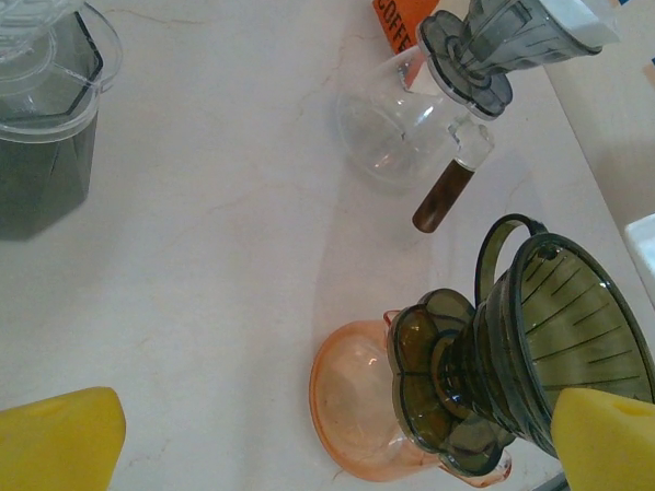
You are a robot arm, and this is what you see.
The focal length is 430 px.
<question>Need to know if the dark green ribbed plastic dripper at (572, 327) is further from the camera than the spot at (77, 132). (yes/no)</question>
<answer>yes</answer>
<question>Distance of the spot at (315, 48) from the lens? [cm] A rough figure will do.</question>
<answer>42 cm</answer>
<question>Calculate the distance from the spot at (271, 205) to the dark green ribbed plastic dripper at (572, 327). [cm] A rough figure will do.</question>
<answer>21 cm</answer>
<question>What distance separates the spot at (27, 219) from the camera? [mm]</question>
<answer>215 mm</answer>
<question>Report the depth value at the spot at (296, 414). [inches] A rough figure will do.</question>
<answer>11 in</answer>
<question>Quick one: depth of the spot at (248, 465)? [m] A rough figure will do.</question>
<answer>0.24 m</answer>
